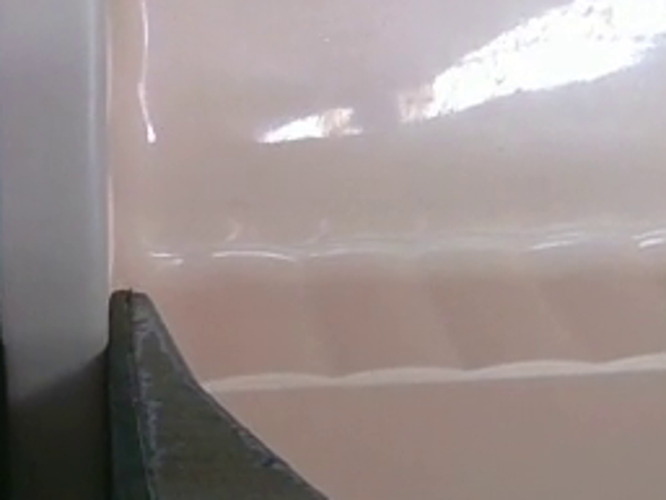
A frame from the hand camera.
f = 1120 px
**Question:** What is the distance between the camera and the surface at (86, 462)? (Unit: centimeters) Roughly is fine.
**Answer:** About 12 cm

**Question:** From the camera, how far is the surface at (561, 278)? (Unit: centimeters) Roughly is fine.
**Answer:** About 29 cm

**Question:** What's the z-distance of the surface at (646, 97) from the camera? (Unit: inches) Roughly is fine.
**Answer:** About 11 in

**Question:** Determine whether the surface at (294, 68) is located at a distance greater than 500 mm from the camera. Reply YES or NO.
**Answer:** NO

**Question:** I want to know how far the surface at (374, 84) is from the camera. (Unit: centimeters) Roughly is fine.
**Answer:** About 27 cm

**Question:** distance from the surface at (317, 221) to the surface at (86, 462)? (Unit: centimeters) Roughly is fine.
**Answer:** About 16 cm

